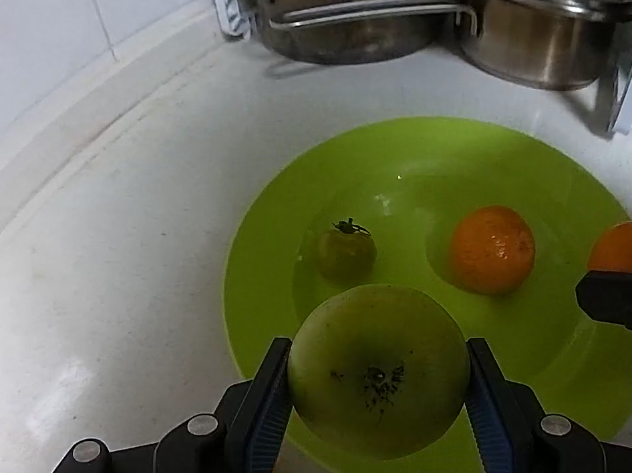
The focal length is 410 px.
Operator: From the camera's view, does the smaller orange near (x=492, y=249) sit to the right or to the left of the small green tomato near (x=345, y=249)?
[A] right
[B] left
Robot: [A]
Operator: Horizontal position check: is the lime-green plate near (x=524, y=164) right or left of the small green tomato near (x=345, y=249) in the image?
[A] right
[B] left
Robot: [A]
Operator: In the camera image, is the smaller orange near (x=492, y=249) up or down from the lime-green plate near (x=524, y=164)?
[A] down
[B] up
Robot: [A]
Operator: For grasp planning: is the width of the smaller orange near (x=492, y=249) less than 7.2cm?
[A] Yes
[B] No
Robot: [A]
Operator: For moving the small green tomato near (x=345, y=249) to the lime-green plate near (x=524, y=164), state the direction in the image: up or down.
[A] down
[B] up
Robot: [B]
